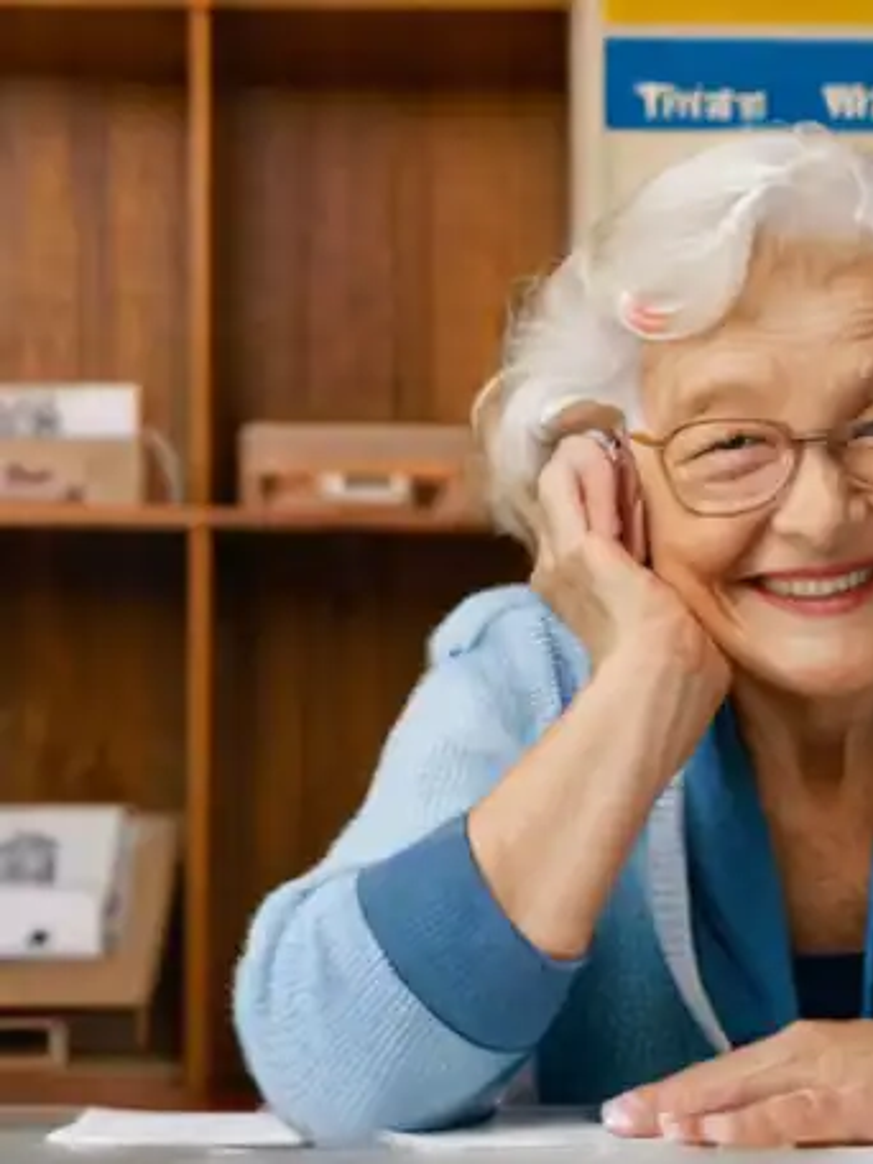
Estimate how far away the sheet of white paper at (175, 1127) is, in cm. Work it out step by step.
Edges: (45, 1137), (301, 1137)
True size: about 9.3 cm
Apparent size = 301 - 45 = 256 px
Focal length: about 3290 px
Depth = focal length * true size / apparent size = 3290 * 9.3 / 256 = 119.5 cm
